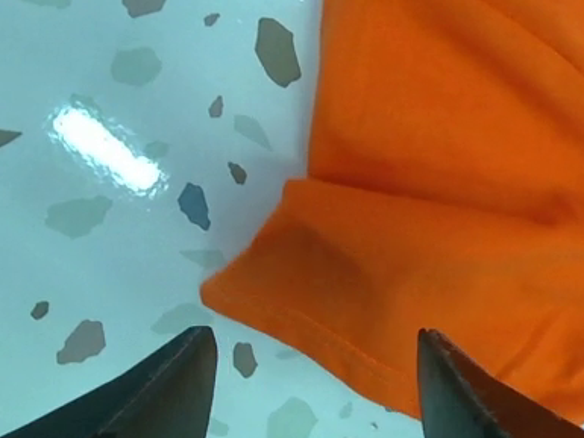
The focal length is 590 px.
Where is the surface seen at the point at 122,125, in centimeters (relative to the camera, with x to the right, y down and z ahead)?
(-5.3, -2.9, 19.1)

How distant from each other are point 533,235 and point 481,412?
12.6cm

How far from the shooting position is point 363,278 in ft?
0.636

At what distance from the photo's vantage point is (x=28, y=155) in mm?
193

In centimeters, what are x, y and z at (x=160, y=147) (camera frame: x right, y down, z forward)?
(-4.1, -2.2, 19.3)

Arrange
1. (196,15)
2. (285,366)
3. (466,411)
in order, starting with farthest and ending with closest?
1. (285,366)
2. (196,15)
3. (466,411)

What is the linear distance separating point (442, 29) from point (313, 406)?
13.9cm

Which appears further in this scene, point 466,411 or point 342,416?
point 342,416

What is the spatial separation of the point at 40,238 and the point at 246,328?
73 mm

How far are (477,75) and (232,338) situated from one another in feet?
0.399

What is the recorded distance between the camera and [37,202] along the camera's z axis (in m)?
0.196

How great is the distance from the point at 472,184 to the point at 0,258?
0.158 m

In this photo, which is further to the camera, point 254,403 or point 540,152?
point 254,403

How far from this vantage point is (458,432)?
0.309 ft

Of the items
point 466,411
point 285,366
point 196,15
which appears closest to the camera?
point 466,411

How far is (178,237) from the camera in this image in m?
0.200

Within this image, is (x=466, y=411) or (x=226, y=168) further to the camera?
(x=226, y=168)

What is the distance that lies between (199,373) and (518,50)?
140mm

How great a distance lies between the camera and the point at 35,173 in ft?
0.637

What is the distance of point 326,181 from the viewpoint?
0.196 meters

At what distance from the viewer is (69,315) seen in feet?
0.674

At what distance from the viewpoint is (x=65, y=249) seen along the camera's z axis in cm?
20.0

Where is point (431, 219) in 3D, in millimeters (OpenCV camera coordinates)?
(46, 0, 192)
